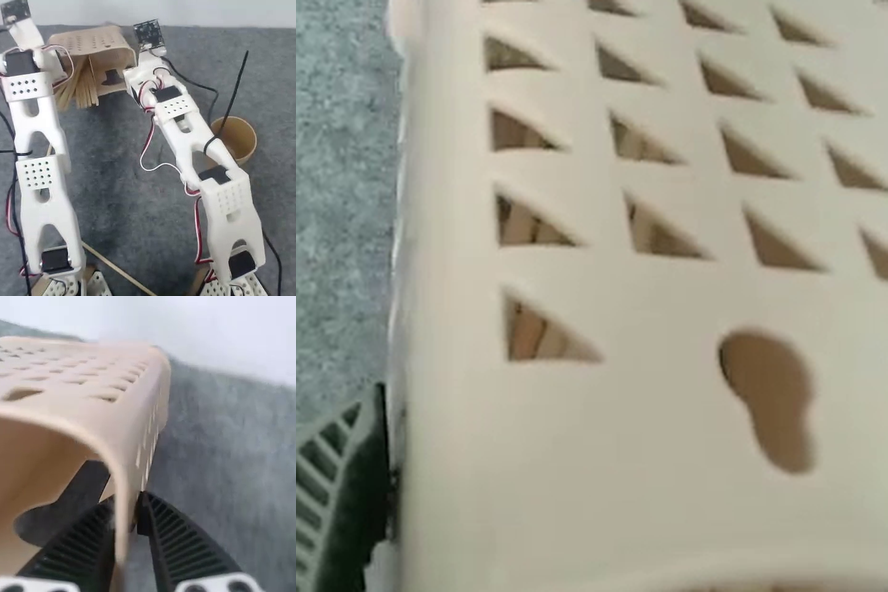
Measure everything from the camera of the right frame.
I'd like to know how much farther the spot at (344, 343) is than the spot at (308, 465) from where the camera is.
approximately 113 millimetres
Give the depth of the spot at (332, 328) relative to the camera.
approximately 219 millimetres
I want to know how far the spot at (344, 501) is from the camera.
approximately 103 millimetres
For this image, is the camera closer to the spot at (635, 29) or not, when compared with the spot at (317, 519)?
nope
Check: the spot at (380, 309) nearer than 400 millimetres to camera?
yep
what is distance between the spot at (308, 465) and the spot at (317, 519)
approximately 11 millimetres
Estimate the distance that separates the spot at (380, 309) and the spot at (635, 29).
approximately 107 millimetres
